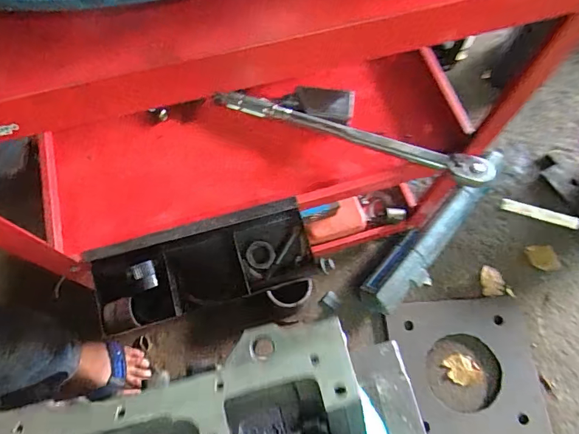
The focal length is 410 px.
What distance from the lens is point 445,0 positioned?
0.321m

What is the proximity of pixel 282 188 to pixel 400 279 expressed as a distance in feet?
1.191

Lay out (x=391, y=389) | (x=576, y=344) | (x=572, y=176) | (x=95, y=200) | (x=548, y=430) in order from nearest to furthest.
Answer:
(x=391, y=389), (x=95, y=200), (x=548, y=430), (x=576, y=344), (x=572, y=176)

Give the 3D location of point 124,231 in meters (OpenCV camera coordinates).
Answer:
(-0.255, 0.022, 0.636)

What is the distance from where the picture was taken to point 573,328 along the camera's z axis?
0.911 meters

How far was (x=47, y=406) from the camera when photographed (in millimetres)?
278

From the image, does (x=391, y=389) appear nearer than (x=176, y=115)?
Yes

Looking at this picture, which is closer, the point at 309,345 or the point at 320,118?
the point at 309,345

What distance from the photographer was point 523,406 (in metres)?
0.831

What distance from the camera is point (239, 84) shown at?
1.079 feet

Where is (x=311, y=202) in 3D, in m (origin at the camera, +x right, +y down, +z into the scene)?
(0.032, -0.021, 0.595)

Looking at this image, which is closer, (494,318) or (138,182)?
(138,182)

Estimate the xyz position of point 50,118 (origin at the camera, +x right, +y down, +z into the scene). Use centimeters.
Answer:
(-18.0, -7.4, 31.0)

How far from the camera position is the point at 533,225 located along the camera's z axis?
101.1 cm

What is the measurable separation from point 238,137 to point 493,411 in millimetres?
741

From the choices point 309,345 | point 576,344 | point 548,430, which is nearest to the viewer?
point 309,345

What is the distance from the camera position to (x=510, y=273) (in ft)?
3.158

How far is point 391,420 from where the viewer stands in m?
0.564

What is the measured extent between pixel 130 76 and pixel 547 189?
107.1 centimetres

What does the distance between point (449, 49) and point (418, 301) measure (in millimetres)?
662

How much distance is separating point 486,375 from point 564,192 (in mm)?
503

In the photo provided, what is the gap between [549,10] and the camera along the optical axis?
359 mm

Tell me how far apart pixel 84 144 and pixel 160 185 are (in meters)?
0.136
